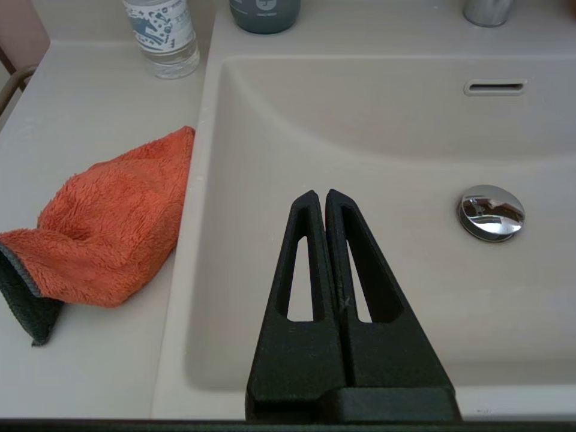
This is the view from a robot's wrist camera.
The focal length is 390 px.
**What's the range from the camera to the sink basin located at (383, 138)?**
It's 0.484 m away.

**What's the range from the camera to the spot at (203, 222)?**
It's 0.301 m away.

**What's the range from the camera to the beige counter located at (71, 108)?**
It's 0.502 m away.

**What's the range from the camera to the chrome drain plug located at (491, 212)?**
It's 0.411 m away.

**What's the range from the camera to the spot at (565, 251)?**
It's 0.392 m away.

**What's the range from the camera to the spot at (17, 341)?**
It's 0.329 m away.

